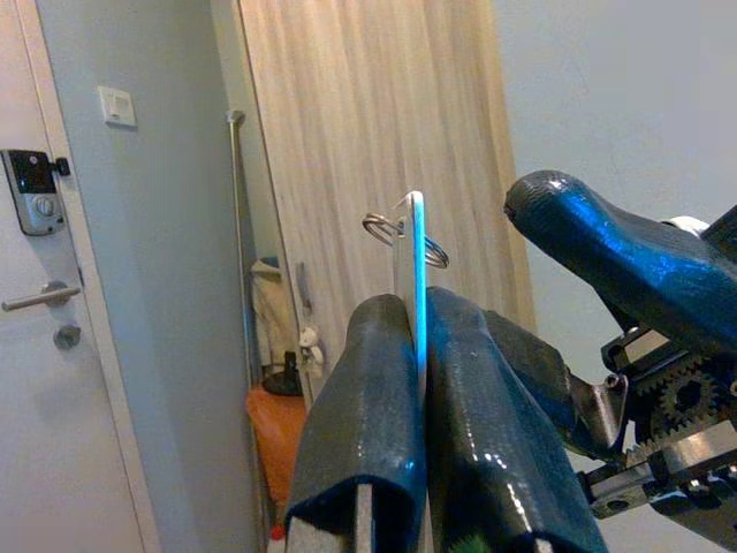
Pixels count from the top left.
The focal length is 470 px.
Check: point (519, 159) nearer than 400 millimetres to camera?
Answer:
Nope.
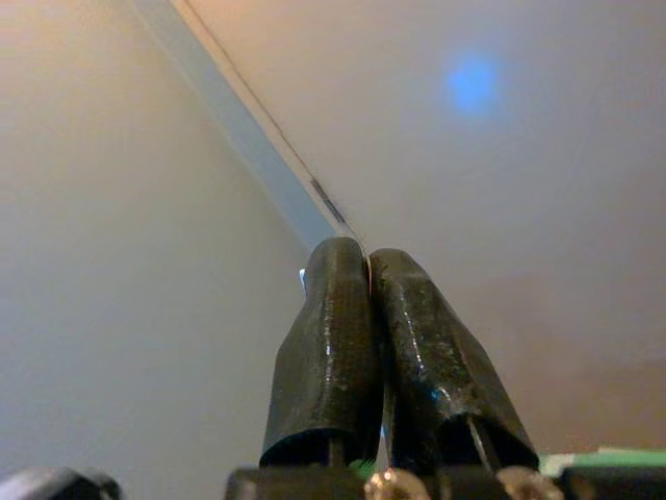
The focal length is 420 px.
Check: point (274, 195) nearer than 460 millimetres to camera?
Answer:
Nope.
